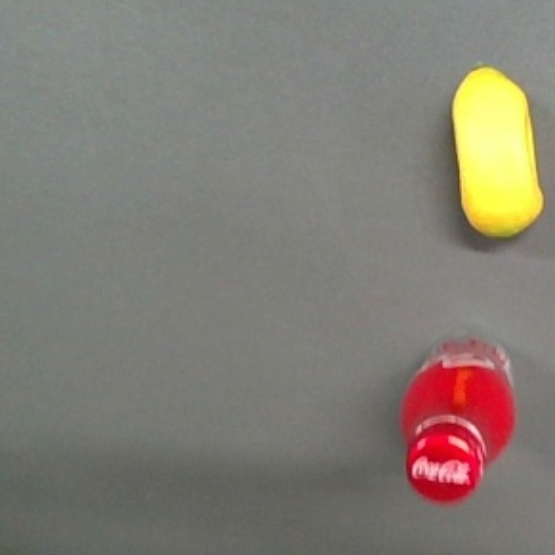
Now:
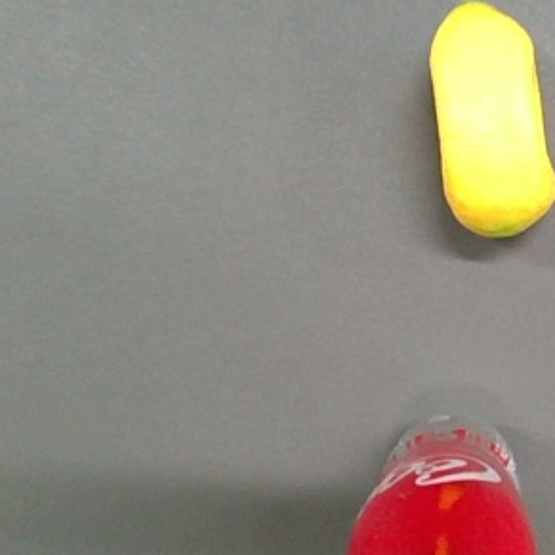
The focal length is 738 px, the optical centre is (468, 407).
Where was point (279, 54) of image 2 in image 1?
[339, 97]
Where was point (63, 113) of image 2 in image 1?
[178, 139]
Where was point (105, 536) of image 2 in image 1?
[204, 456]
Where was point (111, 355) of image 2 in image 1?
[211, 320]
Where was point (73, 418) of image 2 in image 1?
[181, 367]
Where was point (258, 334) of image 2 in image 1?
[321, 306]
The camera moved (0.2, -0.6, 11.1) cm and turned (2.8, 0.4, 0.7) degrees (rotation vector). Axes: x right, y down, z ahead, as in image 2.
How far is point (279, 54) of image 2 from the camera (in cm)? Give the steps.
In image 1: (339, 97)
Lens distortion: small
Corrected for the turn = (339, 97) rotated by (-2.8, -0.4, -0.7) degrees = (333, 140)
Parallax in y = 140 - 54 = 86 px
Pixels from centre = 140 - 407 = -267 px
Depth = (focal length * move down - pixels from centre * move ahead) / parallax = (738 * (-0.6) - (-267) * 11.1) / 86 = (-442.8 - (-2963.7)) / 86 = 2520.9 / 86 = 29.3 cm
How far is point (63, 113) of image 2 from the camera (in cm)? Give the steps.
In image 1: (178, 139)
Lens distortion: small
Corrected for the turn = (178, 139) rotated by (-2.8, -0.4, -0.7) degrees = (174, 182)
Parallax in x = 174 - 63 = 111 px
Pixels from centre = 174 - 468 = -294 px
Depth = (focal length * move right - pixels from centre * move ahead) / parallax = (738 * 0.2 - (-294) * 11.1) / 111 = (147.6 - (-3263.4)) / 111 = 3411 / 111 = 30.7 cm
